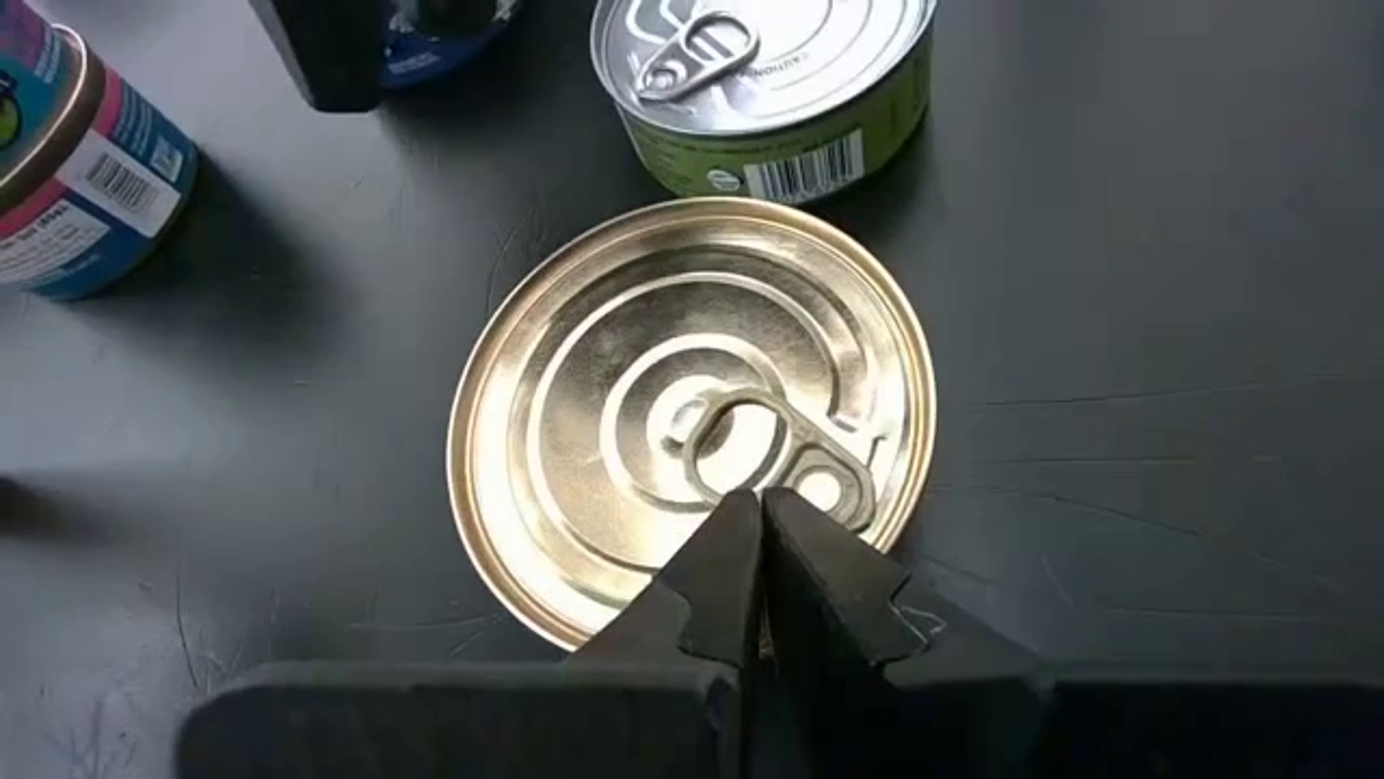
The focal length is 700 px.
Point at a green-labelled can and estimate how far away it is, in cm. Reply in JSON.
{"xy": [766, 89], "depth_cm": 16.0}
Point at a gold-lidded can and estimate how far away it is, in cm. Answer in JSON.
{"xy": [699, 364], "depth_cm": 12.9}
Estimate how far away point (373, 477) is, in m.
0.181
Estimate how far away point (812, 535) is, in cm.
8.6
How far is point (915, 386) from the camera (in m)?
0.115
